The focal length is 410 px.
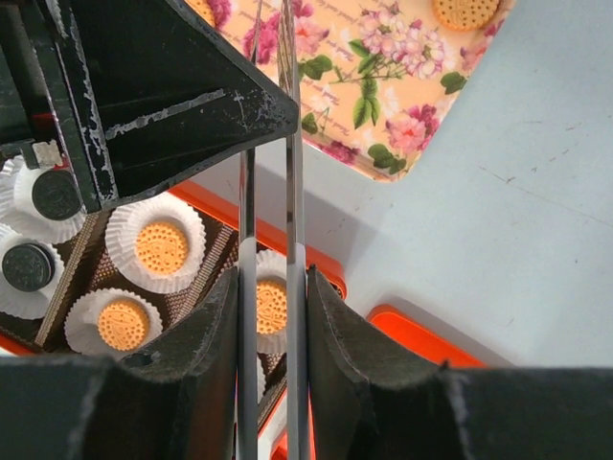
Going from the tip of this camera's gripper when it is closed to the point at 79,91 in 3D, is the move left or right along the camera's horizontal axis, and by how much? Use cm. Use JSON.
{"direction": "left", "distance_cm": 4.5}

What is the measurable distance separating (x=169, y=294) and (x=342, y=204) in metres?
0.18

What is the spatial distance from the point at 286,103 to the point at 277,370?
0.29 metres

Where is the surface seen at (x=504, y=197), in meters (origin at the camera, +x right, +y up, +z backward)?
(0.166, 0.027, -0.357)

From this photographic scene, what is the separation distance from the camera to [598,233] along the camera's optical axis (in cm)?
36.0

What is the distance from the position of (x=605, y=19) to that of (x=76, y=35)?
1.259 ft

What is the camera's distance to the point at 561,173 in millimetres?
352

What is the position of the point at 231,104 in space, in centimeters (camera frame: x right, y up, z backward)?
(-2.6, 4.3, -14.0)

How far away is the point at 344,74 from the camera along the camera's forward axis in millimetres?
340

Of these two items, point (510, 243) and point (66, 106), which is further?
point (510, 243)

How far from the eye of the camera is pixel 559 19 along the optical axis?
32.9 cm

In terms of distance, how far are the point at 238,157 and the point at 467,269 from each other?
8.80 inches

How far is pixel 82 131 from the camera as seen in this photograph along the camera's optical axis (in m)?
0.10

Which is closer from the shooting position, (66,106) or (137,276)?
(66,106)

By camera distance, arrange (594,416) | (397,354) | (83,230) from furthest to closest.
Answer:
(83,230)
(397,354)
(594,416)

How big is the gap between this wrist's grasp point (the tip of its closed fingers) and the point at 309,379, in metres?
0.04

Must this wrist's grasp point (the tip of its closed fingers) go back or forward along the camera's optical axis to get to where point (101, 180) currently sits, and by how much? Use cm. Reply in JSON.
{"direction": "back", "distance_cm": 3.6}

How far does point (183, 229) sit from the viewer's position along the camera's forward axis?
14.33 inches

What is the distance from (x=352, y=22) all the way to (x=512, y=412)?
34.9 centimetres

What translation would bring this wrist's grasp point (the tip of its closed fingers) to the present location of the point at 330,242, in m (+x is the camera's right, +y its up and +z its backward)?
(0.033, 0.005, -0.222)

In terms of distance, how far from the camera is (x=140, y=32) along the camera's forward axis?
0.366ft

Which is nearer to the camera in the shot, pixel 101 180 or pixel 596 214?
pixel 101 180

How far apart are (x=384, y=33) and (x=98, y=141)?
0.29 meters

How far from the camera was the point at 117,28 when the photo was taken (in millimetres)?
108

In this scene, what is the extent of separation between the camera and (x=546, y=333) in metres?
0.38

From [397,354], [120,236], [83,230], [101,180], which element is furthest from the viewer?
[120,236]

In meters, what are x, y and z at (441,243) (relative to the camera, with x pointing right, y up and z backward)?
(0.116, -0.012, -0.367)
